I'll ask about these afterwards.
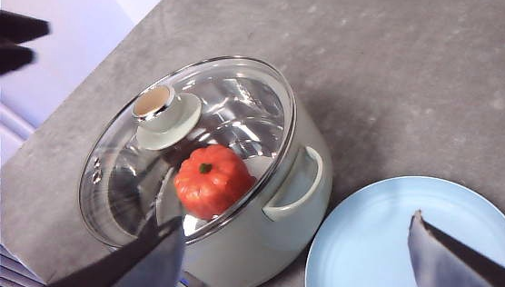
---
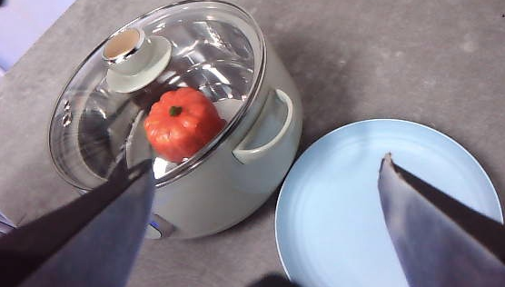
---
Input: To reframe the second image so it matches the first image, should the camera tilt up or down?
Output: up
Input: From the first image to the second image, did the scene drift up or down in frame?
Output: up
